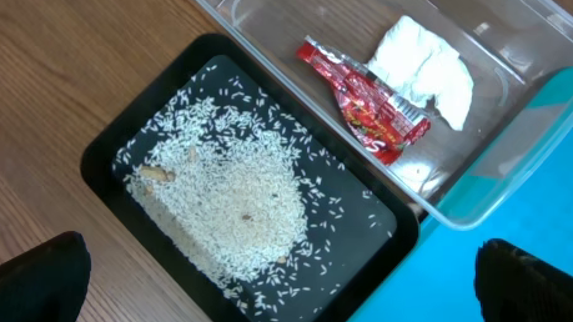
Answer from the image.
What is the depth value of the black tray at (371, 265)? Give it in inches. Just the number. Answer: 14.9
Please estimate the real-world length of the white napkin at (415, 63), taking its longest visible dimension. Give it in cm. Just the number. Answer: 9.9
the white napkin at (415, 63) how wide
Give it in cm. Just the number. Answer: 6.2
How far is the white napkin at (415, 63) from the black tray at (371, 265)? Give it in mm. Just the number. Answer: 193
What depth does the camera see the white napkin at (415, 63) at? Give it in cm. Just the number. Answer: 37.2
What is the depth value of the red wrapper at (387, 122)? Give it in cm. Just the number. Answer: 36.3
